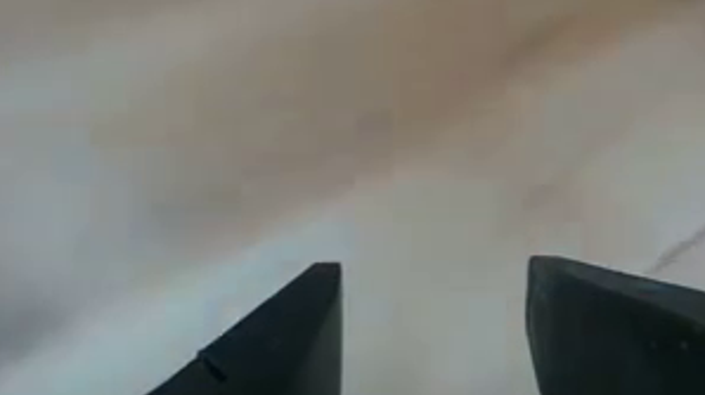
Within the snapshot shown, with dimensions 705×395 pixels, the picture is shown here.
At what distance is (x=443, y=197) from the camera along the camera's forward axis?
142mm

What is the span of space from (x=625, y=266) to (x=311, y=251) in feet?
0.201

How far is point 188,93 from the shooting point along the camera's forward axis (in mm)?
136

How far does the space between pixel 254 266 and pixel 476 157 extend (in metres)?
0.047

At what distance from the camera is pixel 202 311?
0.125 m

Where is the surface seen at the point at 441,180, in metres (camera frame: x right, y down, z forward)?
(0.017, -0.003, 0.143)

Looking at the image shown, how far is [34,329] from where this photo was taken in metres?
0.118

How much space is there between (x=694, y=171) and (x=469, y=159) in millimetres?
50

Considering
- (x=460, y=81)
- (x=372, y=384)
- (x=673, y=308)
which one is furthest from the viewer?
(x=460, y=81)

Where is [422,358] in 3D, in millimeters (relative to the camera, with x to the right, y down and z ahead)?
(12, 27, 132)

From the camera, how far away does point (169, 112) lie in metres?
0.134

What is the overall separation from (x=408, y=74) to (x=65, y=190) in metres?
0.066

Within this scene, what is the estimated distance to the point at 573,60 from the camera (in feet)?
0.521

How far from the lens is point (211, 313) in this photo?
0.126m

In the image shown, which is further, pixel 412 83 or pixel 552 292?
pixel 412 83

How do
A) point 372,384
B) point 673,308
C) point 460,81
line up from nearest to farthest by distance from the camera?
point 673,308
point 372,384
point 460,81

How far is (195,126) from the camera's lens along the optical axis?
0.134m

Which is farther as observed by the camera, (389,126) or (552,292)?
(389,126)

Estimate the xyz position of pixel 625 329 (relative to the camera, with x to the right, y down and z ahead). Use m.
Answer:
(0.027, 0.013, 0.076)

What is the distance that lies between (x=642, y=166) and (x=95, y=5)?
110mm

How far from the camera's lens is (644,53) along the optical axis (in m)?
0.164

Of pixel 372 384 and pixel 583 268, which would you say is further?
pixel 372 384

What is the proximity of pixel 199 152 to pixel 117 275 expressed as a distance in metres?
0.025
